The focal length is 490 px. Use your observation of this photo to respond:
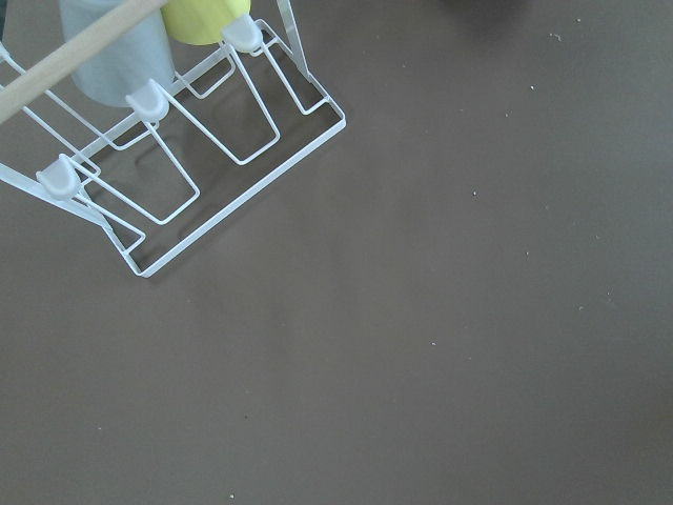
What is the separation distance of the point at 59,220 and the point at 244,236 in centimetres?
17.0

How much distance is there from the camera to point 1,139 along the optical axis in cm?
45.8

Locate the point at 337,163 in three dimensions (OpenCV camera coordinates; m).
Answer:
(0.000, -0.081, 0.429)

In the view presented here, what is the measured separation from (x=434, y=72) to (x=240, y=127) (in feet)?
0.596

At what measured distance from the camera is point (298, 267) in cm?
41.4

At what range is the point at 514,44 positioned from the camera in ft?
1.437

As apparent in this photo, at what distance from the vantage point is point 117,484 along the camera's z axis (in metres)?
0.391

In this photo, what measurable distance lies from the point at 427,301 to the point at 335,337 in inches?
3.17

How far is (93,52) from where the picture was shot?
277 mm

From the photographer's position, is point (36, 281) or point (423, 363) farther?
point (36, 281)

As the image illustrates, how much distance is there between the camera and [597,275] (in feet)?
1.295

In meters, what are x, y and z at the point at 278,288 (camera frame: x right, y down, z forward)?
(-0.050, 0.028, 0.412)

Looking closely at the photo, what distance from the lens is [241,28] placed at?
0.280 metres

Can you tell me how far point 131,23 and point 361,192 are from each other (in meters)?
0.214

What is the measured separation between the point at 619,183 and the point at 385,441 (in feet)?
0.940

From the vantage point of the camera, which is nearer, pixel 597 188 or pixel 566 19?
pixel 597 188

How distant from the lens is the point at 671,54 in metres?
0.426

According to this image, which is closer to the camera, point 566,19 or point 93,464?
point 93,464

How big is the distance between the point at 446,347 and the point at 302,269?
0.134 m

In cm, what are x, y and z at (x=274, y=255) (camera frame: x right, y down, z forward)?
(-5.3, 0.0, 41.8)

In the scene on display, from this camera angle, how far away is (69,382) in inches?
16.13
